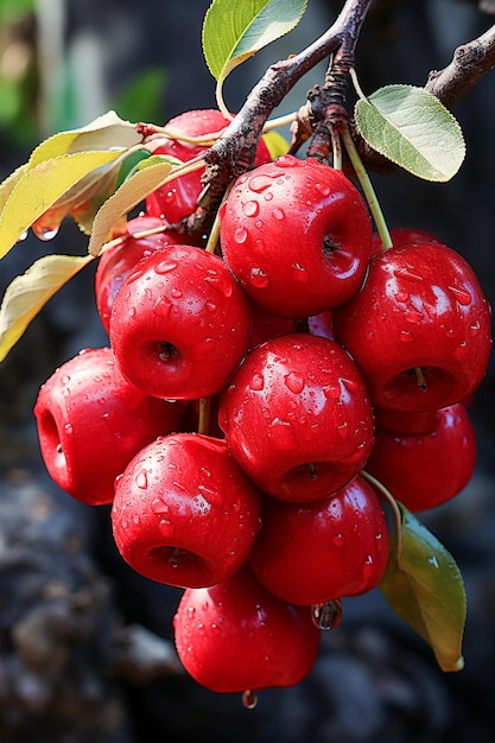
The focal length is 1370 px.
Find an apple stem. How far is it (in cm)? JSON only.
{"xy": [367, 188], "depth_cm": 44.9}
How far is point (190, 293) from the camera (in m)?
0.418
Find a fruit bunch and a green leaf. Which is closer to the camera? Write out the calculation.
Fruit bunch: pixel (267, 407), depth: about 41.7 cm
Green leaf: pixel (426, 590), depth: about 48.5 cm
Depths: 41.7 < 48.5
Answer: fruit bunch
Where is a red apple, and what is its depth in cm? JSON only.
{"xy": [298, 417], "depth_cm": 41.5}
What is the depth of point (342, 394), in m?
0.418
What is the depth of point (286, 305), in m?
0.423
